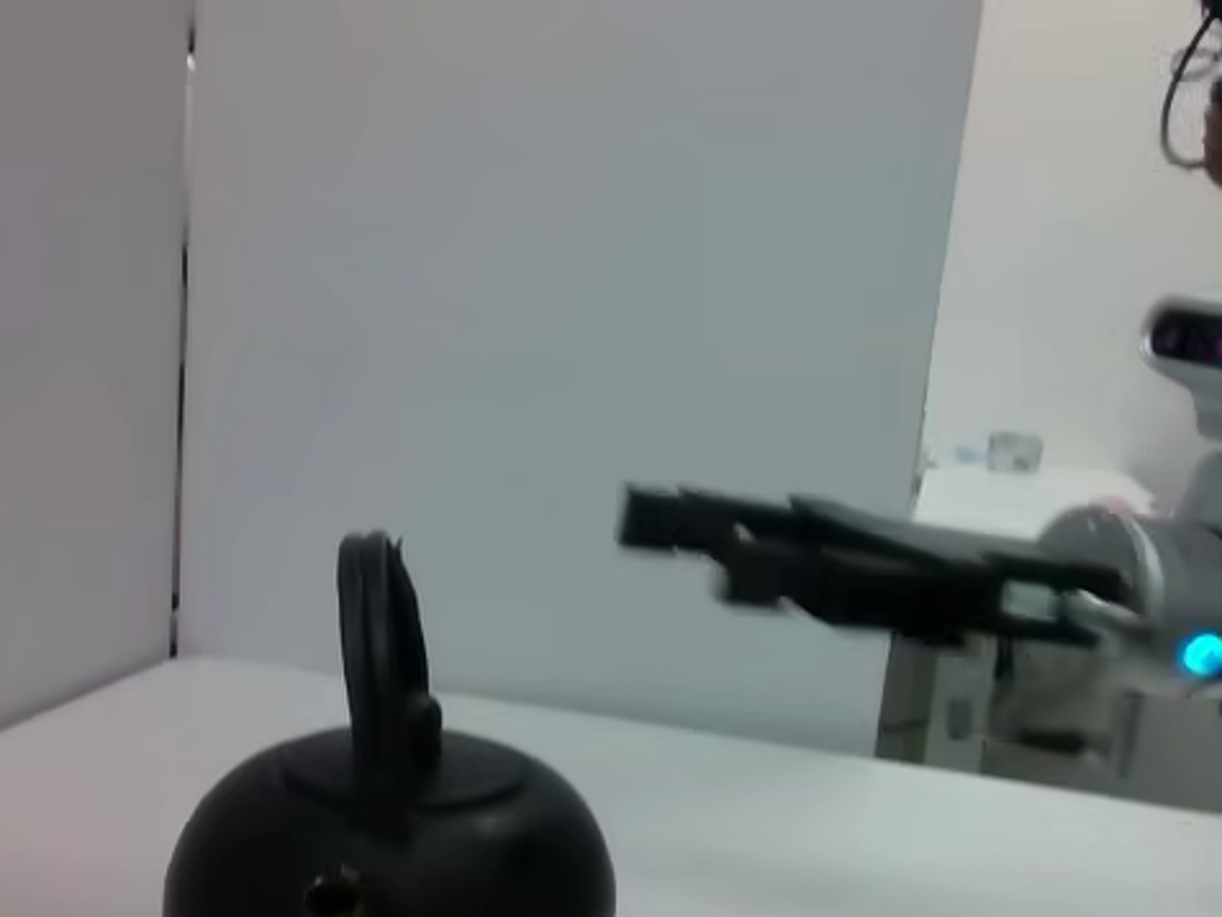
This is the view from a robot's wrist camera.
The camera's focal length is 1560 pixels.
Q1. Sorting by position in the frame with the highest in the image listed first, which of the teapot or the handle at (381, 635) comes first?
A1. The handle.

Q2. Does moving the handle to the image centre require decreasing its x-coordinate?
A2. No.

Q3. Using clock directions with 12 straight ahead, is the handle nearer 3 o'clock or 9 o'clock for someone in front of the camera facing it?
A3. 3 o'clock.

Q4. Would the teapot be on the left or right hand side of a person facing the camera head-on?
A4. Right.

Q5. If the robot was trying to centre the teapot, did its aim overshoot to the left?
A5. No.

